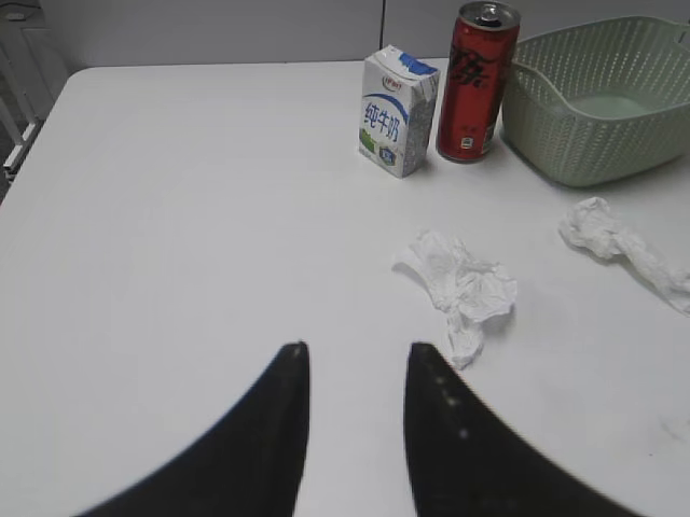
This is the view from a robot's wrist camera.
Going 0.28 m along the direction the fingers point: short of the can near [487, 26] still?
yes
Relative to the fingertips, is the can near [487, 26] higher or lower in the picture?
higher
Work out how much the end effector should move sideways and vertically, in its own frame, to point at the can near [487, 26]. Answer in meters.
right 0.115 m, up 0.087 m
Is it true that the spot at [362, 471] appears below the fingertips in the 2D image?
yes
